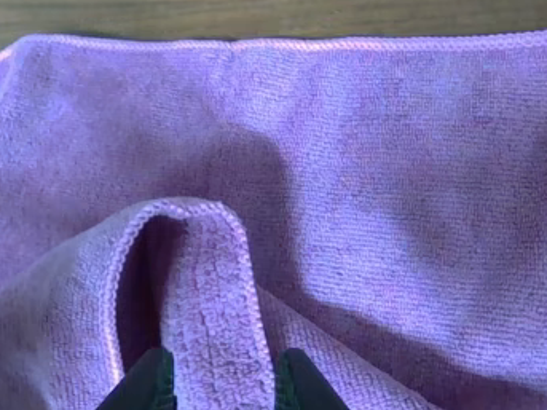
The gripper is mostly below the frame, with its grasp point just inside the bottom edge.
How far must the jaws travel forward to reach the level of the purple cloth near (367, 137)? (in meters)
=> The forward distance from the fingertips along the tool axis to the purple cloth is 0.12 metres.
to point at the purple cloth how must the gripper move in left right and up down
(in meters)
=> Lining the jaws up with the purple cloth requires a translation of 0.05 metres to the right and 0.01 metres up.
